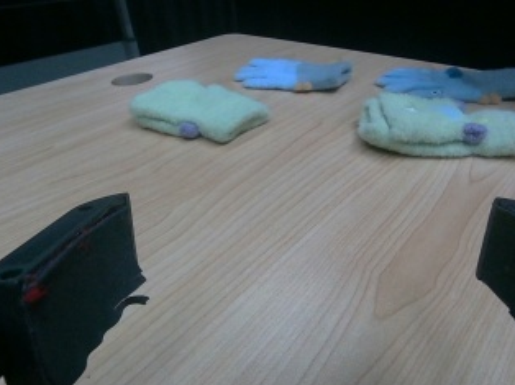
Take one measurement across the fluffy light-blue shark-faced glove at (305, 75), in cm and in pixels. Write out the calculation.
Real span ~ 12.7 cm
Opposite edges: (237, 73), (348, 77)
Span in the image = sqrt((348 - 237)**2 + (77 - 73)**2) = 111 px
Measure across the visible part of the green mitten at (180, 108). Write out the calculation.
Real span ~ 11.5 cm
Opposite edges: (132, 99), (261, 123)
Span in the image = sqrt((261 - 132)**2 + (123 - 99)**2) = 131 px
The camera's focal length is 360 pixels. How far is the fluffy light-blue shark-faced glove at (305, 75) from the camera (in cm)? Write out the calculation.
Depth = focal length * real span / span in the image = 360 * 12.7 / 111 = 41.2 cm
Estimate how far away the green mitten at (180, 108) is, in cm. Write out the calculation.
Depth = focal length * real span / span in the image = 360 * 11.5 / 131 = 31.6 cm
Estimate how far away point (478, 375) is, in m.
0.128
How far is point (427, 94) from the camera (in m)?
0.331
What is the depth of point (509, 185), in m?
0.220
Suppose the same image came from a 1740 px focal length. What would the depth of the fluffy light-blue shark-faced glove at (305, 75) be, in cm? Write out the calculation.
Depth = focal length * real span / span in the image = 1740 * 12.7 / 111 = 199.1 cm
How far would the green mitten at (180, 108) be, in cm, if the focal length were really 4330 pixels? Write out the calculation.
Depth = focal length * real span / span in the image = 4330 * 11.5 / 131 = 380.1 cm
